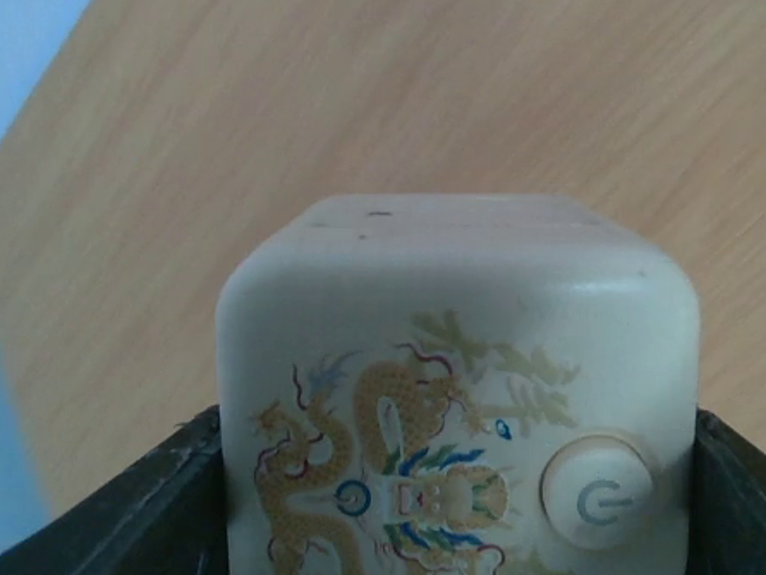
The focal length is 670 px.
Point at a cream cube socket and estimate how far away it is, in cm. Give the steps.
Position in the image: (459, 375)
Edge pixels: (220, 410), (694, 410)
Size in the image = 694 − 220 = 474 px
Real size ≈ 5.4 cm
Distance from the camera = focal length × real size ÷ size in the image = 670 × 5.4 ÷ 474 = 7.6 cm
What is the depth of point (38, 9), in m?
0.42
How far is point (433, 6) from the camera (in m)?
0.29
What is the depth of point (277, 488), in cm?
7.4
